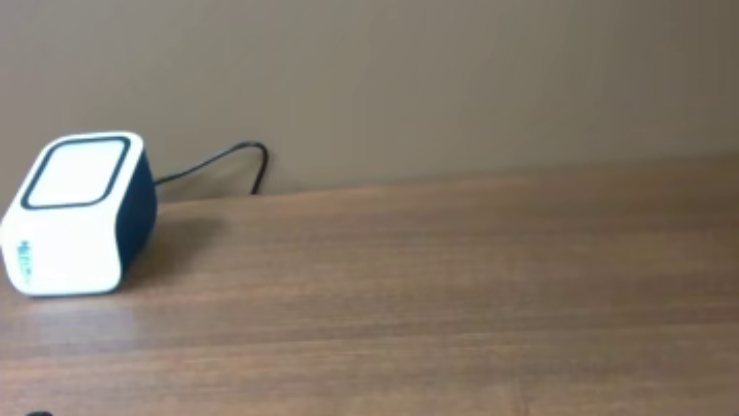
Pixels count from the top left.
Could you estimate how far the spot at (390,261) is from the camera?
506 mm.

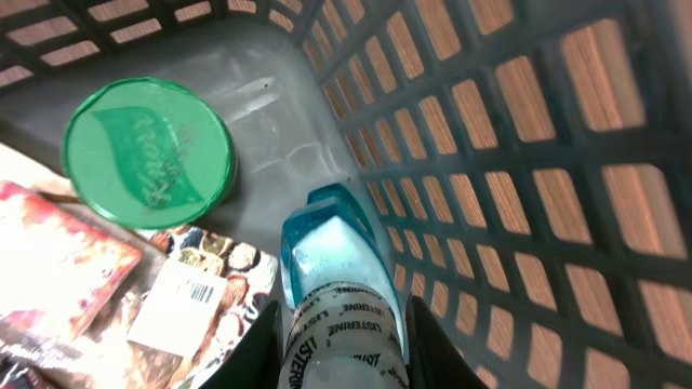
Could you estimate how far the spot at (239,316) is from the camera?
220 mm.

